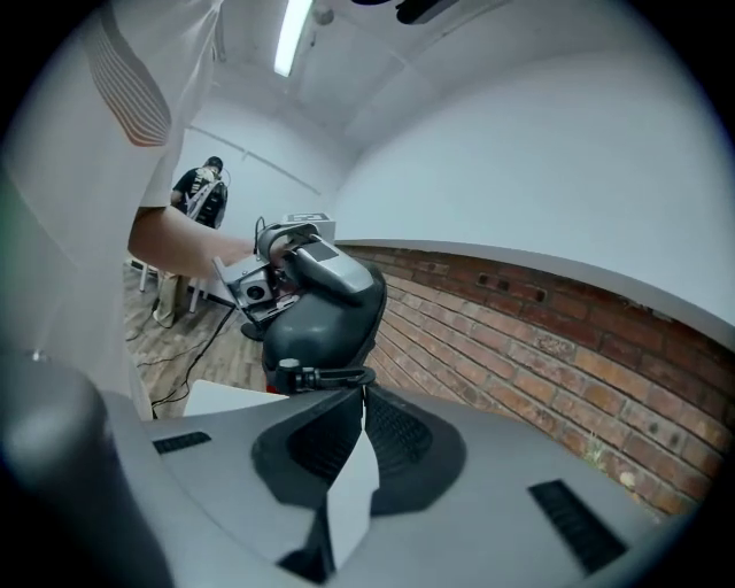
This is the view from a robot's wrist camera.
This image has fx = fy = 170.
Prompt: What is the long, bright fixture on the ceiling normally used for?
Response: It is normally used to light up the room.

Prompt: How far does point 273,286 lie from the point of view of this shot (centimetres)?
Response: Maybe 17.4 cm.

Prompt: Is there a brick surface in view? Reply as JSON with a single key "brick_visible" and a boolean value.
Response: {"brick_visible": true}

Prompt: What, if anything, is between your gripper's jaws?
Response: A thin, flat white piece

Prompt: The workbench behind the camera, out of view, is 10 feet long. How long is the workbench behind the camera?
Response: 10 feet

